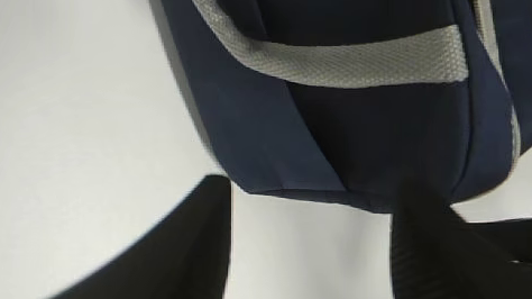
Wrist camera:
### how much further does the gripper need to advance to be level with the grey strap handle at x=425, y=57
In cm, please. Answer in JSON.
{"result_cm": 8.8}

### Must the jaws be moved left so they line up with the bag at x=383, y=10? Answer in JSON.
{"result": false}

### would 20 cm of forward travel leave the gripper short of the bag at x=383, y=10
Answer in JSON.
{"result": false}

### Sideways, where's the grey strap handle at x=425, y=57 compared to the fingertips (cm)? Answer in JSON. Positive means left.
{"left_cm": -4.0}

